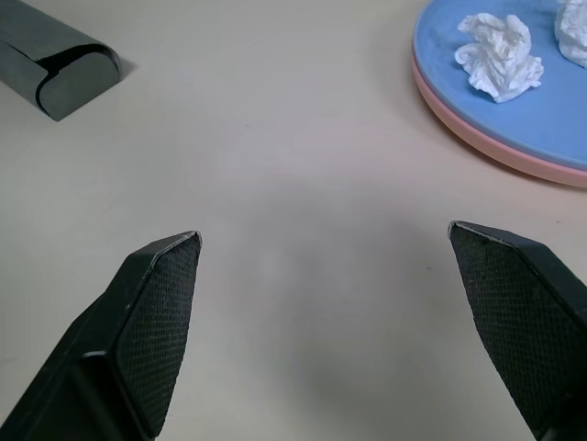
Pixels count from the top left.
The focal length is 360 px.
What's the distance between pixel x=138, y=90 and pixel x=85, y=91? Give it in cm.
3.5 cm
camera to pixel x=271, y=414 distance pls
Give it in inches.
5.2 in
